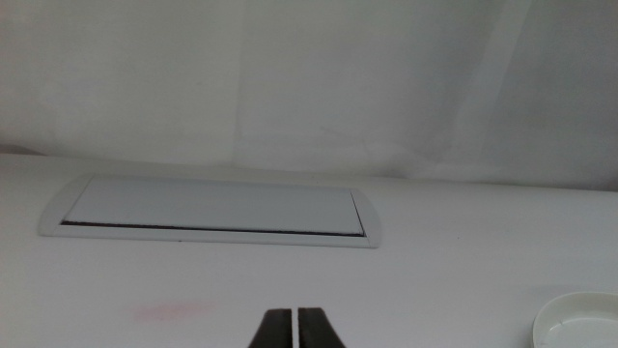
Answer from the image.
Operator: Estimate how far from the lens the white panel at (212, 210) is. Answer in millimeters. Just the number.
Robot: 475
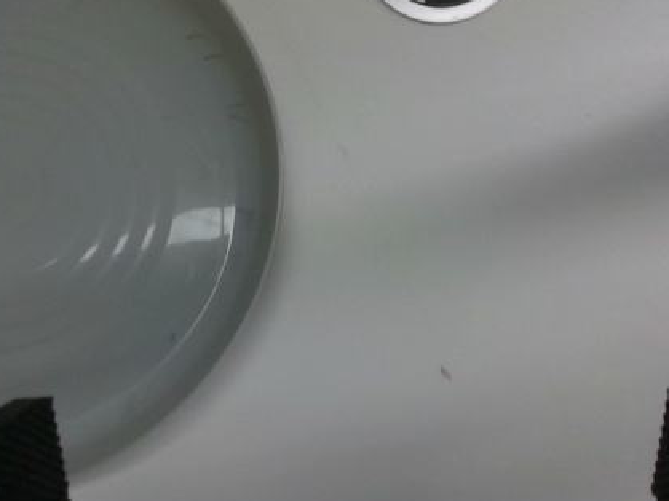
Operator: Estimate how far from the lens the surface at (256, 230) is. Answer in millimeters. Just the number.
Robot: 230
